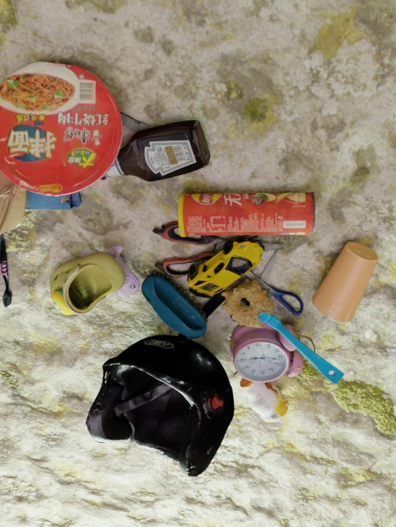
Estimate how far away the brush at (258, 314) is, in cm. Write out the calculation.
Opposite edges: (239, 283), (333, 383)
Physical span across the view: about 23.8 cm
Span in pixels = sqrt((333 - 239)^2 + (383 - 283)^2) = 137 px
Focal length: about 670 px
Depth = focal length * physical span / span in pixels = 670 * 23.8 / 137 = 116.4 cm
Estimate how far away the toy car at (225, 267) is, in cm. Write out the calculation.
Opposite edges: (189, 291), (261, 243)
Physical span across the view: about 14.4 cm
Span in pixels = sqrt((261 - 189)^2 + (291 - 243)^2) = 87 px
Depth = focal length * physical span / span in pixels = 670 * 14.4 / 87 = 110.9 cm
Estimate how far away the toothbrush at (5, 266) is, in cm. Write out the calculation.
Opposite edges: (1, 236), (8, 305)
Physical span across the view: about 12.3 cm
Span in pixels = sqrt((8 - 1)^2 + (305 - 236)^2) = 69 px
Depth = focal length * physical span / span in pixels = 670 * 12.3 / 69 = 119.4 cm
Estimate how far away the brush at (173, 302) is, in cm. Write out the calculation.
Opposite edges: (144, 280), (202, 336)
Physical span across the view: about 14.1 cm
Span in pixels = sqrt((202 - 144)^2 + (336 - 280)^2) = 81 px
Depth = focal length * physical span / span in pixels = 670 * 14.1 / 81 = 116.6 cm
